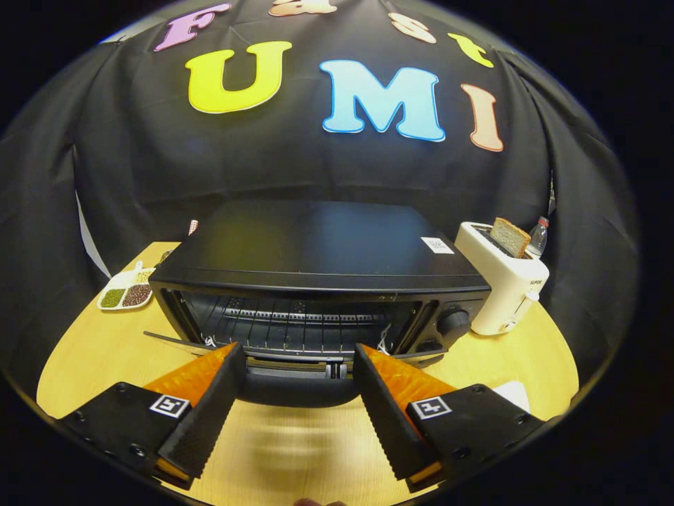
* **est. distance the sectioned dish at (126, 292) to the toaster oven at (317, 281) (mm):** 515
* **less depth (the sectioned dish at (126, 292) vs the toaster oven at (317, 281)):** toaster oven
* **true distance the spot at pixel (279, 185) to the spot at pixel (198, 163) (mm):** 263
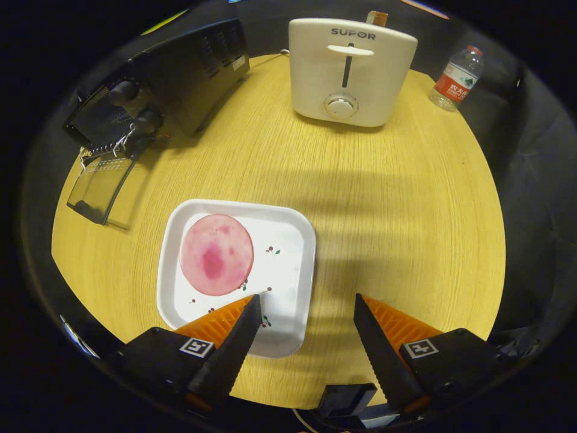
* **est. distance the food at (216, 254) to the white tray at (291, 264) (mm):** 74
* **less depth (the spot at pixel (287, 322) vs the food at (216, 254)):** spot at pixel (287, 322)
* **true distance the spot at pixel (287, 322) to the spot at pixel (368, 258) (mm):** 100
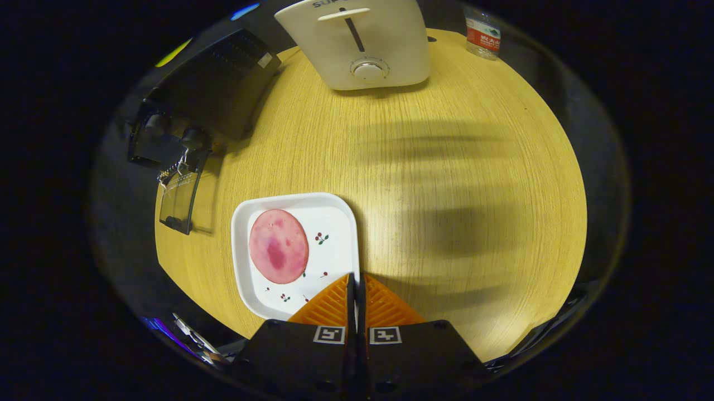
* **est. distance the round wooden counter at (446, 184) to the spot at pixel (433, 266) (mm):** 79
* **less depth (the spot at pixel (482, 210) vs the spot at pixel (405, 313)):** spot at pixel (405, 313)
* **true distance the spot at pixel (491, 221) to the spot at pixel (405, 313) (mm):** 109
